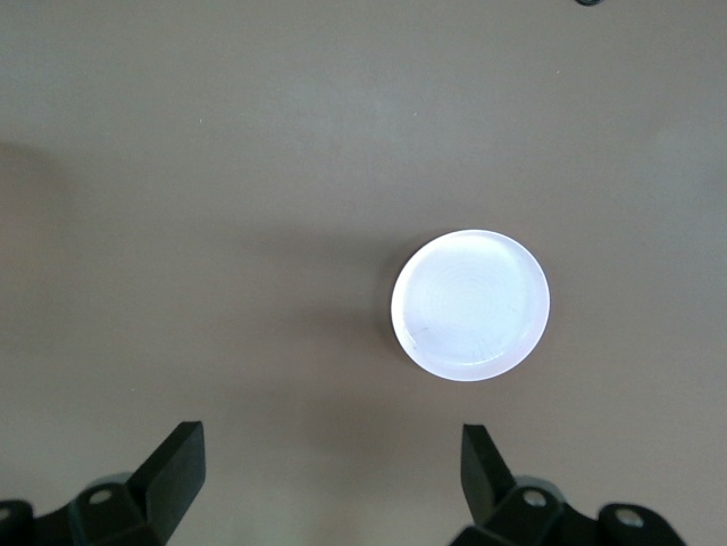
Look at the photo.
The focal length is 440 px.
the surface at 415,255 observed depth = 0.51m.
range to the surface at 670,406 = 0.56m.
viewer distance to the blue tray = Not in the image.
